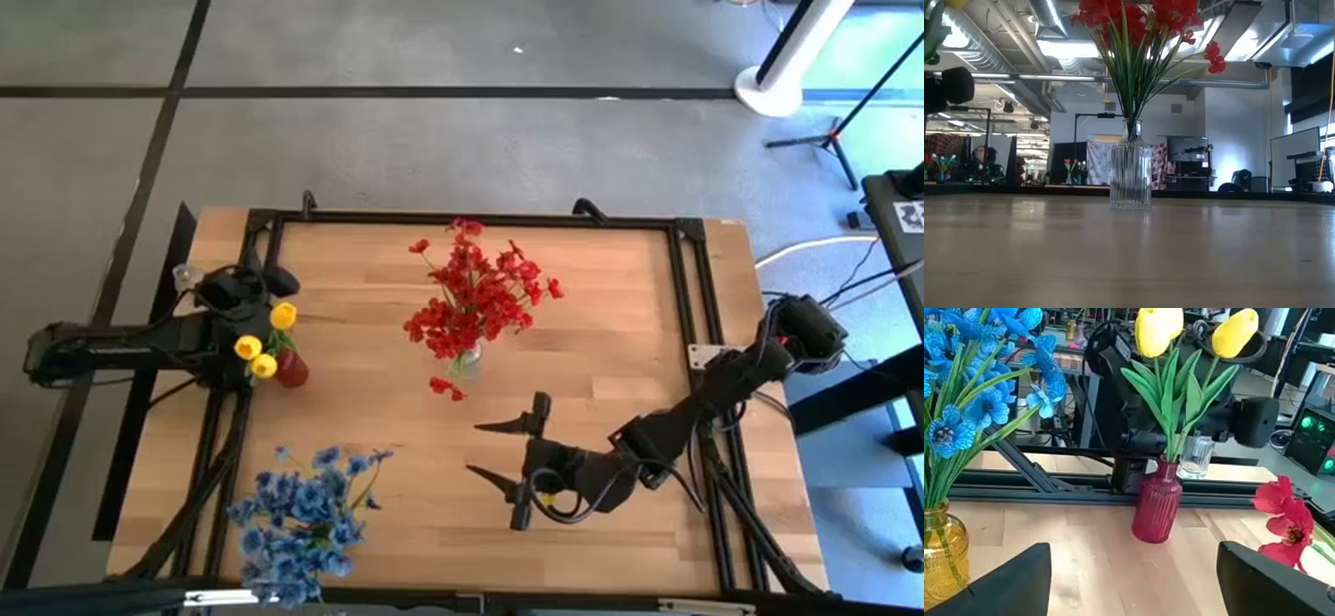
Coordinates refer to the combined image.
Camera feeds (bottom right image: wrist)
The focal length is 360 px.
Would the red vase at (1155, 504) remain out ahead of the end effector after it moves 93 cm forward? no
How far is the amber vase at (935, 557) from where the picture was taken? 34.0 cm
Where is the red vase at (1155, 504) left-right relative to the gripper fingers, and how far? 7.3 cm right
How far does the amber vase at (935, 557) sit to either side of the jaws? 16.5 cm left
